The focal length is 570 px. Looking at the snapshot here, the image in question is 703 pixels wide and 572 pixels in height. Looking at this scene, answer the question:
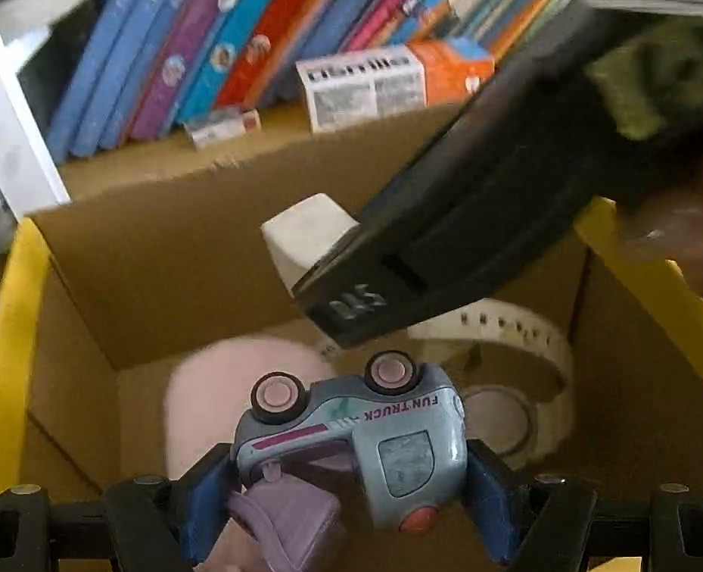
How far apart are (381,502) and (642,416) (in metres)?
0.127

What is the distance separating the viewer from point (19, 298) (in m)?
0.201

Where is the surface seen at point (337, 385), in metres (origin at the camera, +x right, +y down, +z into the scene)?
(-0.003, 0.023, 0.133)

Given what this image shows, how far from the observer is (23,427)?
0.564 feet

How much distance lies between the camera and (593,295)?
21.3 cm

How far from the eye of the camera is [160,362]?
1.028ft

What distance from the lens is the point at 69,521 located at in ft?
0.270

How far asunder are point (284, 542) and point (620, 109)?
0.345 feet

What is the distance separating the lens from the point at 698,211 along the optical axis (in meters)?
0.086

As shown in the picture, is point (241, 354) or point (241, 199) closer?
point (241, 354)

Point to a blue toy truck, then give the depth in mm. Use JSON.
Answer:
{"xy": [351, 438], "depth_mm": 122}

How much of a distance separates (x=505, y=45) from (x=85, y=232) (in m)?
0.362

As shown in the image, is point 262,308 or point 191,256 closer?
point 191,256

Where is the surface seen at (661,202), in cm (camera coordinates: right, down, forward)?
(5.5, -1.6, 9.0)

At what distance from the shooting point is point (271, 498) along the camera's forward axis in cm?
11.9

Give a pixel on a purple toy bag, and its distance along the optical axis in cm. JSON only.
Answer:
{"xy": [287, 532], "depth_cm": 11.4}

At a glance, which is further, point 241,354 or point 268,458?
point 241,354

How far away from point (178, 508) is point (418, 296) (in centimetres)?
5.9

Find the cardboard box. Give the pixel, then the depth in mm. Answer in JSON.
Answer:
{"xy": [10, 324], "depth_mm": 188}

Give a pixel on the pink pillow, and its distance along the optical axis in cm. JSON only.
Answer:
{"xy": [230, 392], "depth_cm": 20.5}

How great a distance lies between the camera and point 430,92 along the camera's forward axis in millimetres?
400
